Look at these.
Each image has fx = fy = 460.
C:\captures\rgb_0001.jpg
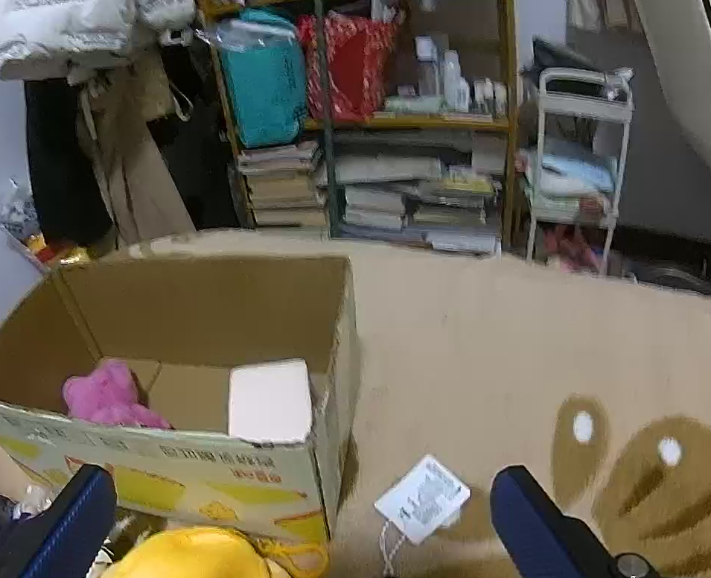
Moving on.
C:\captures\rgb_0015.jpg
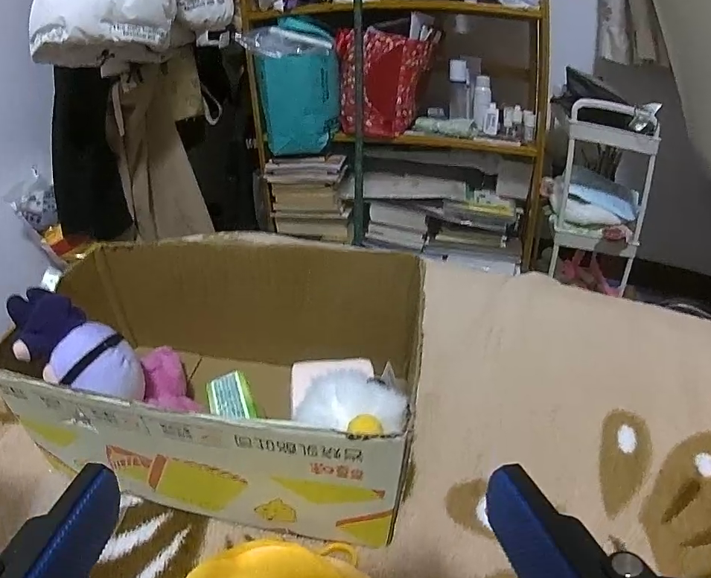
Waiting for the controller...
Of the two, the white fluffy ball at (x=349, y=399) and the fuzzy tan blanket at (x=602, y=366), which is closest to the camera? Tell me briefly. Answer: The closer one is the white fluffy ball.
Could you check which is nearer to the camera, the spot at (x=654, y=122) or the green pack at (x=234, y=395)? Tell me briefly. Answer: The green pack at (x=234, y=395) sits closer.
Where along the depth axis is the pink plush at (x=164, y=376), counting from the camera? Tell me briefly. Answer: The depth is 29.3cm.
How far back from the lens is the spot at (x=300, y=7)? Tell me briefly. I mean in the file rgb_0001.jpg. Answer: It's about 91.8cm away.
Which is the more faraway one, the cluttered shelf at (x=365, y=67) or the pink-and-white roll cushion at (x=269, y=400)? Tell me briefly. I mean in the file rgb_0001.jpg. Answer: It would be the cluttered shelf.
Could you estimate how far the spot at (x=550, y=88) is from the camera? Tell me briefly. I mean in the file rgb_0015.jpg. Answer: Looks like 94.0cm.
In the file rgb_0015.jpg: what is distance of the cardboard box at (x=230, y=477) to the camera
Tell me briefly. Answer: 21.1cm.
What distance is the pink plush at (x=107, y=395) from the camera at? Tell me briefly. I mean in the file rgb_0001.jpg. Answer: Maybe 29.1cm.
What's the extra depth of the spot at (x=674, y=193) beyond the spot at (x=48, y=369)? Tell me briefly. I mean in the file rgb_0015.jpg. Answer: Around 90.3cm, I think.
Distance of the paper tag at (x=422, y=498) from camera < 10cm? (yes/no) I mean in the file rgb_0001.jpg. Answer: No
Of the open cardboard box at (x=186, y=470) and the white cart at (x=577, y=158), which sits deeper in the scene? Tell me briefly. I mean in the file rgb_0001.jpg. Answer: The white cart is the farther one.
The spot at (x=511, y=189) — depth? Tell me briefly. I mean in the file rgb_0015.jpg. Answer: It's 110.0cm away.
